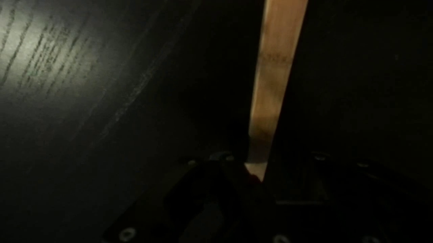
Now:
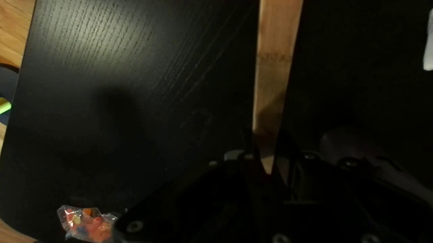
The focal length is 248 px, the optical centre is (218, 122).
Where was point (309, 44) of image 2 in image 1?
[304, 79]
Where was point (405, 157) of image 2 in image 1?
out of view
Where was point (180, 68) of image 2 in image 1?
[57, 115]
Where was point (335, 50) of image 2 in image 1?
[347, 92]
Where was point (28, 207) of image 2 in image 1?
out of view
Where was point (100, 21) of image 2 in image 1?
out of view
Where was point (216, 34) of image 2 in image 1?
[129, 52]
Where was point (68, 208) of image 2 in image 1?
out of view
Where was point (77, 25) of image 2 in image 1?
out of view
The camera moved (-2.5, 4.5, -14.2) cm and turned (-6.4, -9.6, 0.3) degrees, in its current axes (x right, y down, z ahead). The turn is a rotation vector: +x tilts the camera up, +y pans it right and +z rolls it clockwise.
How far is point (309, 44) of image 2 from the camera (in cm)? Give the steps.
Same point in image 1: (304, 79)
Lens distortion: small
Without the rotation = (304, 79) rotated by (6.4, 9.6, -0.3) degrees = (357, 44)
Parallax in x = 357 - 309 = 48 px
Pixels from centre = 357 - 218 = 139 px
Depth = (focal length × move right - pixels from centre × move ahead) / parallax = (248 × (-2.5) - 139 × (-14.2)) / 48 = (-620 - (-1973.8)) / 48 = 1353.8 / 48 = 28.2 cm
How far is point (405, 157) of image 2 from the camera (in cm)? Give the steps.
Same point in image 1: out of view, so can't triangulate
Depth by eye ≈ 34.3 cm
